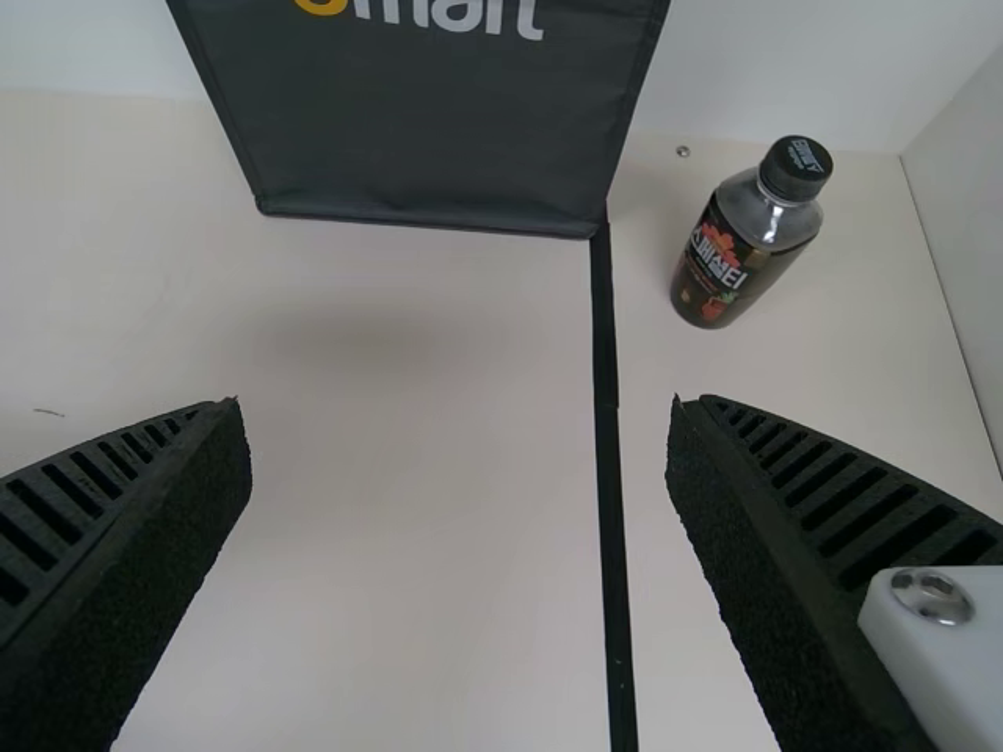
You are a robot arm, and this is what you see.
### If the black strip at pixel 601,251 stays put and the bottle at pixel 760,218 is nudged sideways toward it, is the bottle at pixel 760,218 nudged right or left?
Left.

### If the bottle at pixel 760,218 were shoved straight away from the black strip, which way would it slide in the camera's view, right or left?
Right.

